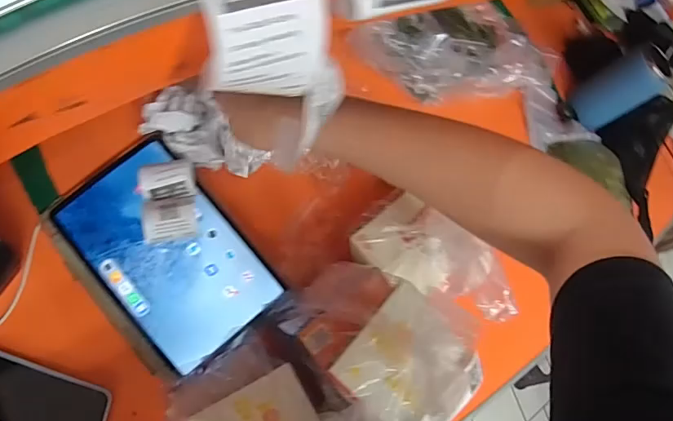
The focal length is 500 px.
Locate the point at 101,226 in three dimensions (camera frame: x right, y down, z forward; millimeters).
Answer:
(-259, 12, 516)

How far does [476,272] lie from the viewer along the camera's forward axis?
610mm

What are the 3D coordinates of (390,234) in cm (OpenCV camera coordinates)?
(6.2, 2.7, 57.2)

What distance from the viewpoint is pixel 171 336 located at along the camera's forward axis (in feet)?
1.66

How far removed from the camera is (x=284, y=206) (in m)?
0.61

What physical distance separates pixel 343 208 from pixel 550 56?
0.46 metres

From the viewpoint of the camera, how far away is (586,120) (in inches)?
32.39

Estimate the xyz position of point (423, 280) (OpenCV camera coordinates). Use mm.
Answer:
(101, 78, 570)

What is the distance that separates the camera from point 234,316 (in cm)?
53.5

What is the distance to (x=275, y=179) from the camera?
61.2cm

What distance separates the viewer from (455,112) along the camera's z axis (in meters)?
0.74

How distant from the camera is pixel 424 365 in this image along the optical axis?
41.8 cm

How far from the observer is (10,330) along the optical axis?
0.45 meters
